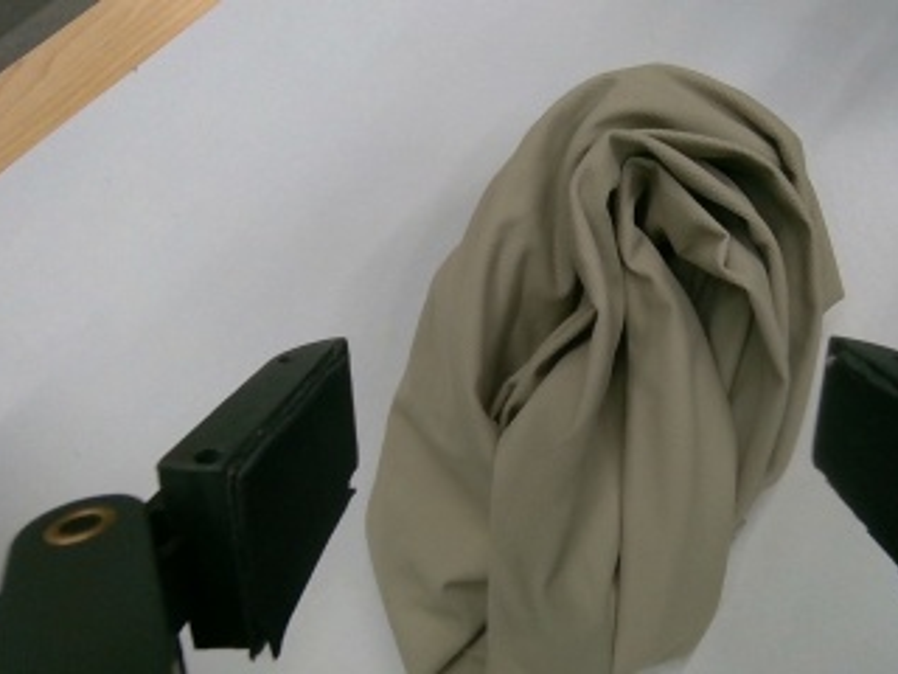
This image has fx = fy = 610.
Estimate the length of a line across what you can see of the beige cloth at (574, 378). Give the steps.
Actual span ≈ 13.4 cm
Opposite edges: (420, 330), (789, 446)
Apparent span = √((789 − 420)² + (446 − 330)²) = 387 px
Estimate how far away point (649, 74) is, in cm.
18.4
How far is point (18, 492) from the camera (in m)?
0.251
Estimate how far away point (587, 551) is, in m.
0.177
